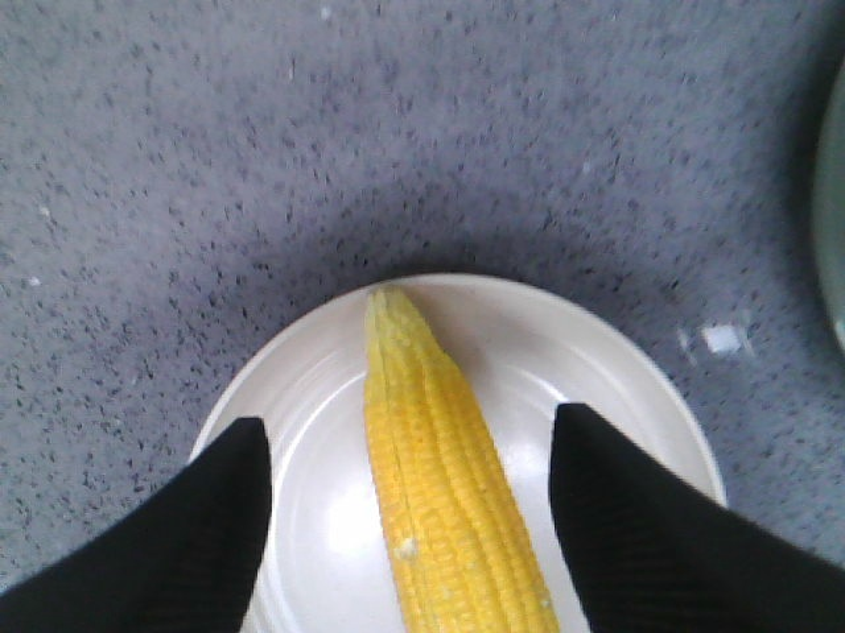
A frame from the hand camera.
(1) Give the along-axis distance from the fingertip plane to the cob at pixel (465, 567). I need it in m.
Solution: 0.040 m.
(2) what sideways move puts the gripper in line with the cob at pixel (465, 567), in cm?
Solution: Right by 1.7 cm.
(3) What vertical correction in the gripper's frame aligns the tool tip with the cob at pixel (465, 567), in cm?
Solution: Down by 6.8 cm.
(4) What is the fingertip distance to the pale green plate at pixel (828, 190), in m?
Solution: 0.183 m.
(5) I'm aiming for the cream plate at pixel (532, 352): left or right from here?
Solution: Right.
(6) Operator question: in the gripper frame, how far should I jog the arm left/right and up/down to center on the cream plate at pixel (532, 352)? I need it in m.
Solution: Right by 0.049 m; down by 0.040 m.
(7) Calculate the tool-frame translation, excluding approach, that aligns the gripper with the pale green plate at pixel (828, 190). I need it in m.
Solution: Right by 0.143 m; up by 0.022 m.
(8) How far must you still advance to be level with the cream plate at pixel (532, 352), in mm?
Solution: 117 mm.
